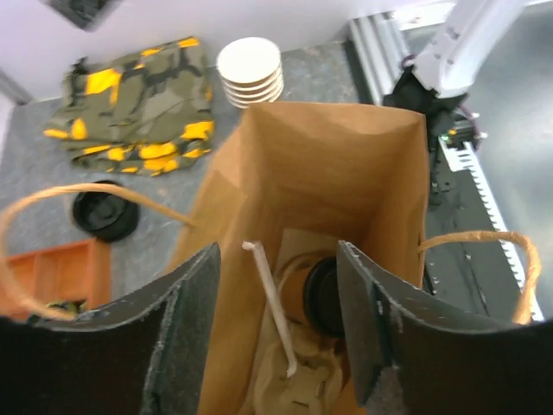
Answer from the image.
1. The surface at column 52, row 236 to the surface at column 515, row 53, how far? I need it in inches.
35.1 in
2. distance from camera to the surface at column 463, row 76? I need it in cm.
39.3 cm
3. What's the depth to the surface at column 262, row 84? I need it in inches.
19.0 in
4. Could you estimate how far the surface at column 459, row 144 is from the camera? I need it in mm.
555 mm
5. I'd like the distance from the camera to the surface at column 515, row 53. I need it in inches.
24.3 in
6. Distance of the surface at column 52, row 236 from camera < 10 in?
no
